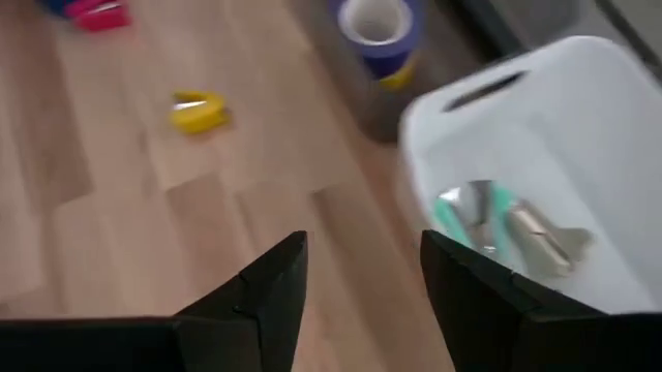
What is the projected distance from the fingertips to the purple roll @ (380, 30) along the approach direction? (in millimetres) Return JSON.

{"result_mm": 144}

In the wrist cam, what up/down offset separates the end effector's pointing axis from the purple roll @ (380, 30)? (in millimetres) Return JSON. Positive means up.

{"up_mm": 75}

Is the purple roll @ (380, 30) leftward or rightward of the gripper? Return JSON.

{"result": "right"}

